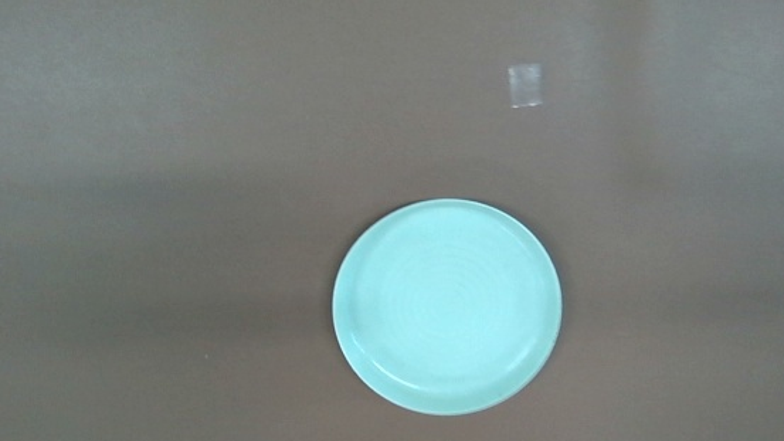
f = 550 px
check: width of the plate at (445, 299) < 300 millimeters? Yes.
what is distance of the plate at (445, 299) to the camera Maybe 0.458 meters.
